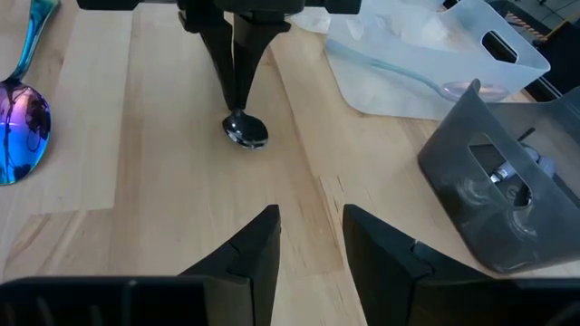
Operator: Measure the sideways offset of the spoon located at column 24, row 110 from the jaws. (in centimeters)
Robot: My estimate is 17.9 centimeters left.
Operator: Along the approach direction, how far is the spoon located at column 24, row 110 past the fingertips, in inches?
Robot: Roughly 3.5 inches.
